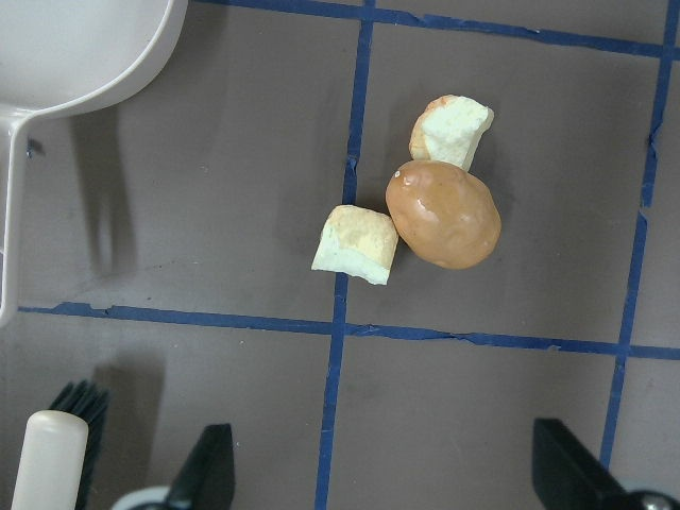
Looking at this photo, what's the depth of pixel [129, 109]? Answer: 14.2 inches
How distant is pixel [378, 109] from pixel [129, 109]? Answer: 7.2 inches
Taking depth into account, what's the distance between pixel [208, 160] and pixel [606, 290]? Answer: 12.9 inches
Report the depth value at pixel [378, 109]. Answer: 14.6 inches
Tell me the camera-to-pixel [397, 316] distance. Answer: 15.3 inches
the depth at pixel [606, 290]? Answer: 15.6 inches
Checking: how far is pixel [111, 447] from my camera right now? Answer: 15.3 inches
